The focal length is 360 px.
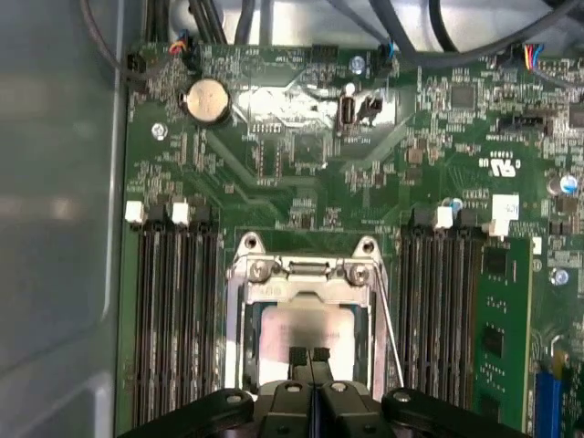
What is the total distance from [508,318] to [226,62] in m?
0.170

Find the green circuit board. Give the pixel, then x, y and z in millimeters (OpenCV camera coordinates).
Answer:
[301, 187], at (6, -17, 174)

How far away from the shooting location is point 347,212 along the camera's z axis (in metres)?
0.173

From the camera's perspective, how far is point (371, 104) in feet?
0.545

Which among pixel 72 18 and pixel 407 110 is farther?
pixel 407 110

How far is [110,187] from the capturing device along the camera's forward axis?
16.7cm

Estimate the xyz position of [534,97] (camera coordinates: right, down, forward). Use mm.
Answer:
(119, -61, 174)

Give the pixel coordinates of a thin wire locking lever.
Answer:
[391,328]

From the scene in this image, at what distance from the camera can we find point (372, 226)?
173 mm

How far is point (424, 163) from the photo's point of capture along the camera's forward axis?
17.4 centimetres

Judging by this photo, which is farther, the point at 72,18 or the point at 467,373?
the point at 467,373

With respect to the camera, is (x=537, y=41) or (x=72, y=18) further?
(x=537, y=41)

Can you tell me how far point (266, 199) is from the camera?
0.174m

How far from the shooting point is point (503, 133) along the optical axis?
17.3 cm

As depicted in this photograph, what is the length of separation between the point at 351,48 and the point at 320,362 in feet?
0.478

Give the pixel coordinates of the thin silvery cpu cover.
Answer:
(251, 319)

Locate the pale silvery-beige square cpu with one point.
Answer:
(307, 325)

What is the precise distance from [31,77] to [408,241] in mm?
159

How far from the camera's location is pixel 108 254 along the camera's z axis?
0.545 feet

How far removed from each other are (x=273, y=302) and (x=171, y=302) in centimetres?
4.9

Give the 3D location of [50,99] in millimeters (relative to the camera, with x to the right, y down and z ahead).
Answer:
(-83, -43, 124)
